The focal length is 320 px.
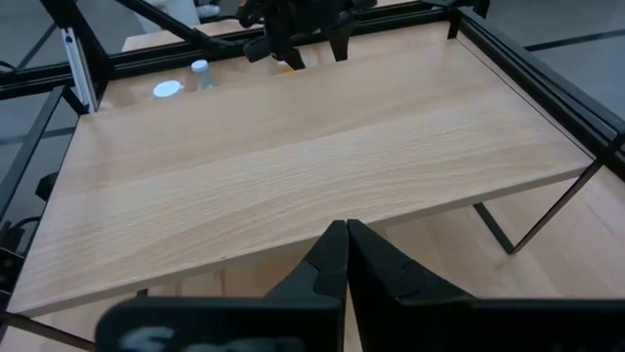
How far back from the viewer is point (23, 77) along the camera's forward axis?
24.49 inches

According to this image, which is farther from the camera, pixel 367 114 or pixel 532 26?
pixel 532 26

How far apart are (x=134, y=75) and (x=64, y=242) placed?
20.39 inches

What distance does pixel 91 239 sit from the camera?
214 mm

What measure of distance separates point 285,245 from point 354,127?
0.382ft

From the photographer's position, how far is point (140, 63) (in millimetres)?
632

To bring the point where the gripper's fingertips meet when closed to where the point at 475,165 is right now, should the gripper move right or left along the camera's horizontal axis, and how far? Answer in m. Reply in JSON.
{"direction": "right", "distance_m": 0.106}

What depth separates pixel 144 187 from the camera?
0.788 ft

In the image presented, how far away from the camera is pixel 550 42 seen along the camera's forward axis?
6.750 feet

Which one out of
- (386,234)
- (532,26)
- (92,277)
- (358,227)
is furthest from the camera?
(532,26)

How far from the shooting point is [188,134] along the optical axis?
275 millimetres

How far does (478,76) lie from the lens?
290 mm

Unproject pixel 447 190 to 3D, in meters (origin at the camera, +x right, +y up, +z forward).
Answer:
(0.092, -0.009, 0.214)

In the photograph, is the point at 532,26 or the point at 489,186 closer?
the point at 489,186

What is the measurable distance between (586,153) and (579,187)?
3.0 cm

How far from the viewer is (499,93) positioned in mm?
272

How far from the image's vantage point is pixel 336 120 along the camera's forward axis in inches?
10.60

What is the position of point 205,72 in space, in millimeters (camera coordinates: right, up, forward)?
(-179, 174, 527)

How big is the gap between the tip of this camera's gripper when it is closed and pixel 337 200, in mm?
108

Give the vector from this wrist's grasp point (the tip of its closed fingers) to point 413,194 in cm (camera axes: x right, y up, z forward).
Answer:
(5.8, 0.7, 10.5)

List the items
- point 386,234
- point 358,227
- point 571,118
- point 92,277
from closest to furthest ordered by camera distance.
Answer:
point 358,227, point 92,277, point 571,118, point 386,234

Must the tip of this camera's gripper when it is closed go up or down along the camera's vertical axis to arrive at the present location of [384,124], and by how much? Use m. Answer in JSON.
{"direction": "up", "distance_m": 0.062}

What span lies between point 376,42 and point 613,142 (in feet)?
1.64

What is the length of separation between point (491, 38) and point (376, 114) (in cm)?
14.2

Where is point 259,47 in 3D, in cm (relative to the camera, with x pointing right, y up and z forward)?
(-6.6, 15.9, 38.6)

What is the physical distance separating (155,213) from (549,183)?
27.8 centimetres

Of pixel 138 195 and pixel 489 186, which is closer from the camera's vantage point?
pixel 489 186
